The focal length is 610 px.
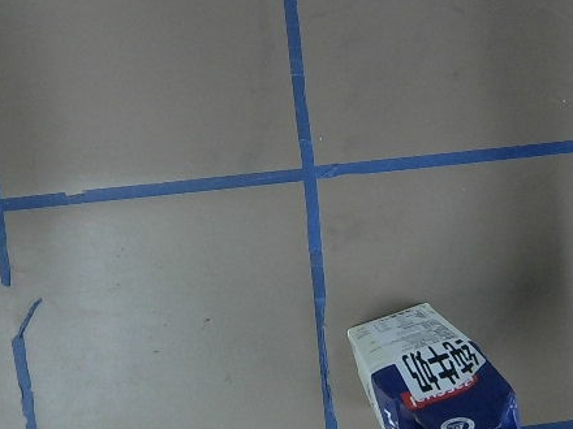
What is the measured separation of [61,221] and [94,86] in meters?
0.108

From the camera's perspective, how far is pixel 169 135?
47.8 centimetres

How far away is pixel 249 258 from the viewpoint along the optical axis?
48.8 centimetres

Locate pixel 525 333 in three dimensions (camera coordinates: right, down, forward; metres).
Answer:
(0.201, 0.100, 0.499)

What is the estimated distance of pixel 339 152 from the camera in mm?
482

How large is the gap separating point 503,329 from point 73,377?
0.357 m

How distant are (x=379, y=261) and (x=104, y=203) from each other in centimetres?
22.3

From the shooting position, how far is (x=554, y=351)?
1.644 feet

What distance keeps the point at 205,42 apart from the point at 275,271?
186 millimetres

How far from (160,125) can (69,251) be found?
0.404ft

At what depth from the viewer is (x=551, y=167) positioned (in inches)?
19.18

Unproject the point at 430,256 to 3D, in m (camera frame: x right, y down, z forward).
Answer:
(0.118, 0.035, 0.491)

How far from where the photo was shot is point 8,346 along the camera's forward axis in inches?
19.30

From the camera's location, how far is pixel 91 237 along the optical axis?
484 mm

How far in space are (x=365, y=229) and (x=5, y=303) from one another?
29.2 cm

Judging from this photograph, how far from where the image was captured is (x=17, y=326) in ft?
1.605

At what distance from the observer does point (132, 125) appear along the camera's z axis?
0.477m

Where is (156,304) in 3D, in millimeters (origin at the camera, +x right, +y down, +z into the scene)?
(-104, 73, 490)
